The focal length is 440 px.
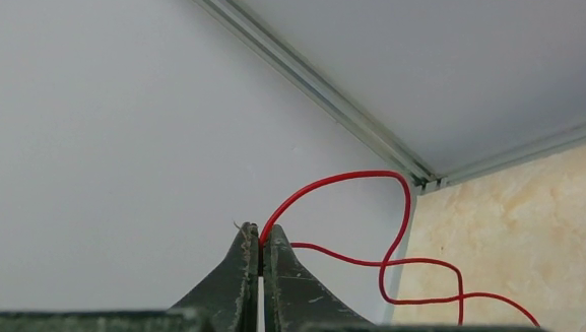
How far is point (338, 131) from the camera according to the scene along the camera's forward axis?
710mm

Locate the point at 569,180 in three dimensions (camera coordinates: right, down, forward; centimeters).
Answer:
(31.8, 1.7, 52.6)

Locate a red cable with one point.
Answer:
[408,210]

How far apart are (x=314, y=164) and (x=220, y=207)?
175 millimetres

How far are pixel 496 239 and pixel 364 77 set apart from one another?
0.286 meters

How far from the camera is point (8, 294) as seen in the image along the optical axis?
0.382 meters

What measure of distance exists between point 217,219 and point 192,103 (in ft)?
0.512

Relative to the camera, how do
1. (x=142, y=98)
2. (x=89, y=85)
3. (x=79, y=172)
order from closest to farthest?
1. (x=79, y=172)
2. (x=89, y=85)
3. (x=142, y=98)

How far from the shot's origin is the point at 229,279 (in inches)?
3.70

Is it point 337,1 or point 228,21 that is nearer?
point 337,1

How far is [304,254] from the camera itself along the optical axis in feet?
1.950

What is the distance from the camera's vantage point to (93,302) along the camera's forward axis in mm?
424

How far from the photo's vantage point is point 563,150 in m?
0.563

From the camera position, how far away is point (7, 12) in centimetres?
46.0

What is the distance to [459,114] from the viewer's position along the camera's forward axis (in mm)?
660

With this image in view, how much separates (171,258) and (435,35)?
425mm

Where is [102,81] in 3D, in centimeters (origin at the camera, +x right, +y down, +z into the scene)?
(-22.4, -9.9, 50.1)

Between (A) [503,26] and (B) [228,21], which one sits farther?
(B) [228,21]
